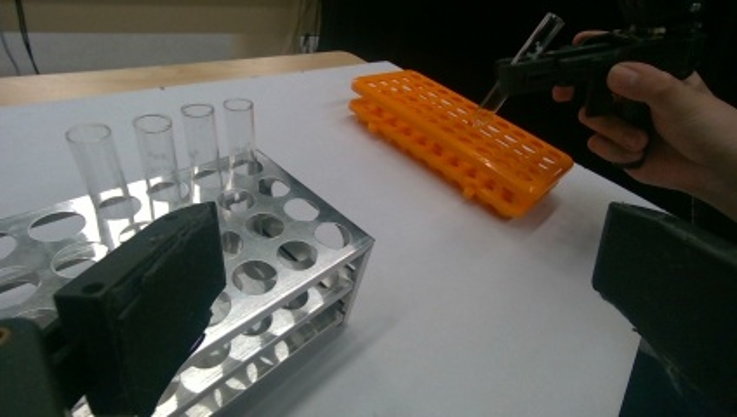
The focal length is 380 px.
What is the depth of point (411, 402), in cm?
21.3
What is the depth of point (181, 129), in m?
0.36
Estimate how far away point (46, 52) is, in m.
1.25
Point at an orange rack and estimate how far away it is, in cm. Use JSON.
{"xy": [503, 165], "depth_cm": 36.3}
